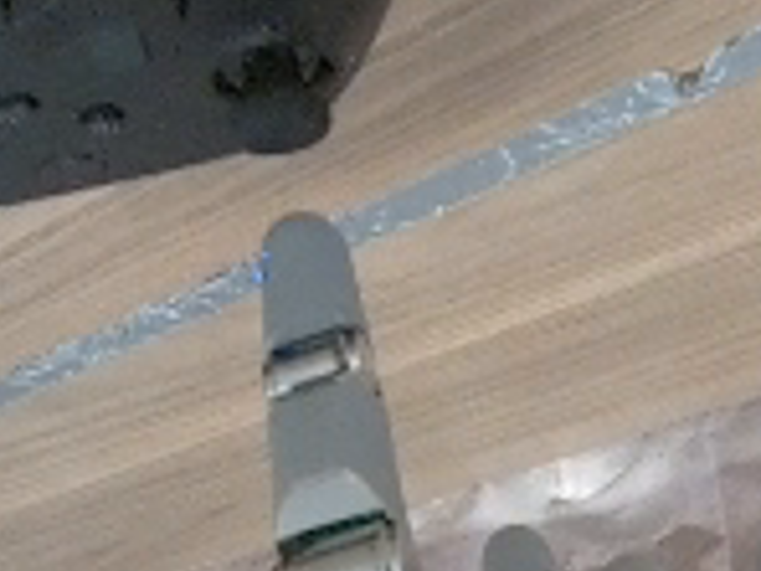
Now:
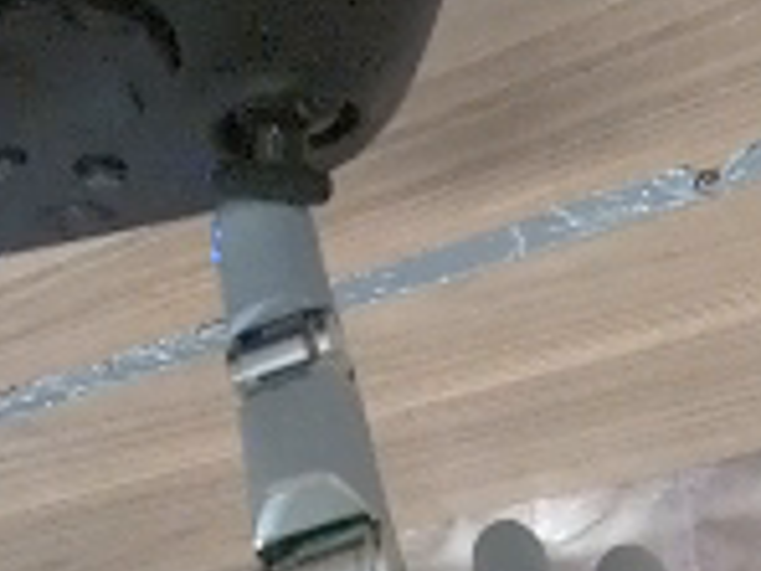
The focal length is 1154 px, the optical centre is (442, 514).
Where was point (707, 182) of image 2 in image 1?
[689, 85]
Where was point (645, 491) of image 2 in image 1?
[666, 439]
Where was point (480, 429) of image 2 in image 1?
[494, 381]
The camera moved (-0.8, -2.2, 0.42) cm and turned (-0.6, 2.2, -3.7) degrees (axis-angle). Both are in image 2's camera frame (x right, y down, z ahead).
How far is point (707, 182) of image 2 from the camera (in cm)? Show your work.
Same point in image 1: (689, 85)
Lens distortion: small, but non-square pixels can throw off triangulation
Depth: about 27.9 cm
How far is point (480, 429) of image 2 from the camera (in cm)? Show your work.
Same point in image 1: (494, 381)
Lens distortion: small, but non-square pixels can throw off triangulation
Depth: about 45.1 cm
